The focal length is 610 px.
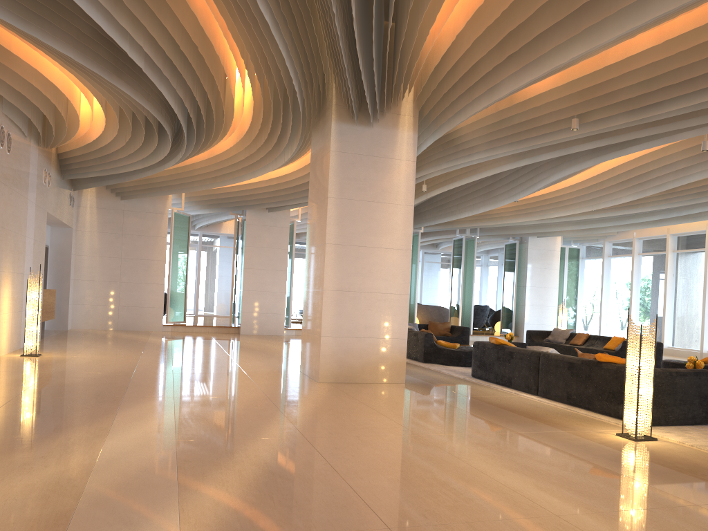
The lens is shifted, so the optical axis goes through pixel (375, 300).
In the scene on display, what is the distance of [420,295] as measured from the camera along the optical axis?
2713cm

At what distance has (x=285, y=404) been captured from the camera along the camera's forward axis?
6.49m

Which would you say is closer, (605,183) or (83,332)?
(605,183)

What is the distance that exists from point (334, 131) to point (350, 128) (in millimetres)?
219

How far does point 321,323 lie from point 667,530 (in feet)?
18.3

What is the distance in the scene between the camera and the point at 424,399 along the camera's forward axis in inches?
285

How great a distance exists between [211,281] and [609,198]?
1618 cm

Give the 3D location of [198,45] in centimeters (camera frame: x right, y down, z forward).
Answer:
(-195, -282, 678)

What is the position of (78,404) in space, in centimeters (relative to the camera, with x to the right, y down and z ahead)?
(-286, 100, 591)

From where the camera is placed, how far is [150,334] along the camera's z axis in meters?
15.4

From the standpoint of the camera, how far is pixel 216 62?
7815 millimetres

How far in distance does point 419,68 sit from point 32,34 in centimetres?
420

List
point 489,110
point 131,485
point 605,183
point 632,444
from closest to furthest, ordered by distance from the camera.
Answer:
point 131,485 → point 632,444 → point 489,110 → point 605,183

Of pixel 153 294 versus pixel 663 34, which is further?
pixel 153 294

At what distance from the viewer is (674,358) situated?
16483 millimetres

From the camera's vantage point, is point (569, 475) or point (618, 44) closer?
point (569, 475)

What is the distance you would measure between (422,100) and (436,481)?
19.4ft

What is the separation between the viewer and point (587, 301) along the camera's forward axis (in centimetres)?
2140

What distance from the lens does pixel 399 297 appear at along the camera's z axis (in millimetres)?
8587

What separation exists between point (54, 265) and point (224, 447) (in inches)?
520

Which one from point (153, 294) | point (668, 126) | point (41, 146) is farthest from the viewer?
point (153, 294)

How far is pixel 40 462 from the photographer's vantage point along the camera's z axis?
3918 millimetres

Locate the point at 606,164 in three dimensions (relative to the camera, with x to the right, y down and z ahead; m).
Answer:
(4.53, -2.67, 12.04)
